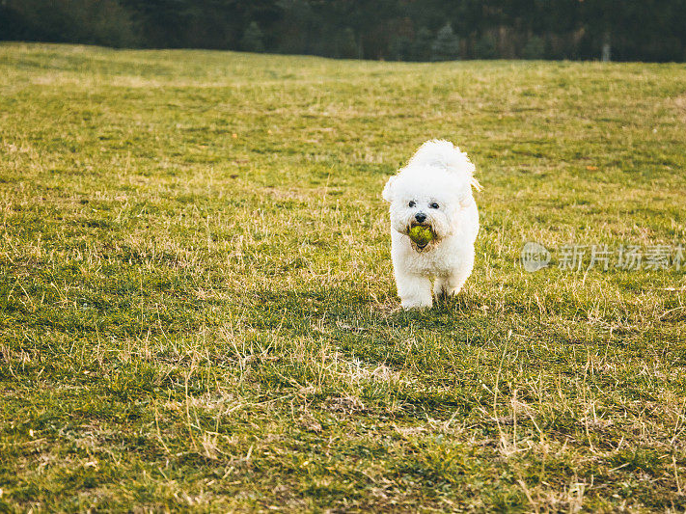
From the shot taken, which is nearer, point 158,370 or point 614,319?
point 158,370

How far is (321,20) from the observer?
5765 cm

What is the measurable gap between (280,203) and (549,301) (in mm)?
4889

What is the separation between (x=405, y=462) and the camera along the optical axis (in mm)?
3754

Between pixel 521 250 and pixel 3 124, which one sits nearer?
pixel 521 250

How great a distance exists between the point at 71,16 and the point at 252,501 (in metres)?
48.1

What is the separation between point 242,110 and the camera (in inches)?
780

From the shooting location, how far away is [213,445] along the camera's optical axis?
12.4 ft

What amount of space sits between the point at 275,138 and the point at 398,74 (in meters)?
13.6

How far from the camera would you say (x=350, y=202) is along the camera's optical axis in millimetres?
10546

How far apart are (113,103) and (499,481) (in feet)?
59.7

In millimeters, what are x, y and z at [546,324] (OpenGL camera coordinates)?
(1856, -616, -5968)

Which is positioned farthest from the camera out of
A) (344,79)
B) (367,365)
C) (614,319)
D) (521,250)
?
(344,79)

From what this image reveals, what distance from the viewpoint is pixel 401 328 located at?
571 cm

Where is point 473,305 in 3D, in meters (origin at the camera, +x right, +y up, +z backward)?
(1.27, -0.47, -6.40)

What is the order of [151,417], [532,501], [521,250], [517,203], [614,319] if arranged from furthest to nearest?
[517,203]
[521,250]
[614,319]
[151,417]
[532,501]

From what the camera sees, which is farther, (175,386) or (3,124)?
(3,124)

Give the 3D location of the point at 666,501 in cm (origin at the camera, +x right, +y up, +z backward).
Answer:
(174, -132, -352)

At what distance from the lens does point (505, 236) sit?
9007 millimetres

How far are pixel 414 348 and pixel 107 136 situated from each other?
11819 millimetres

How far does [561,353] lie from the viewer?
17.4ft

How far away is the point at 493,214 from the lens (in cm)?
1032

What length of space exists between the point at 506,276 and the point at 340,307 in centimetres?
219
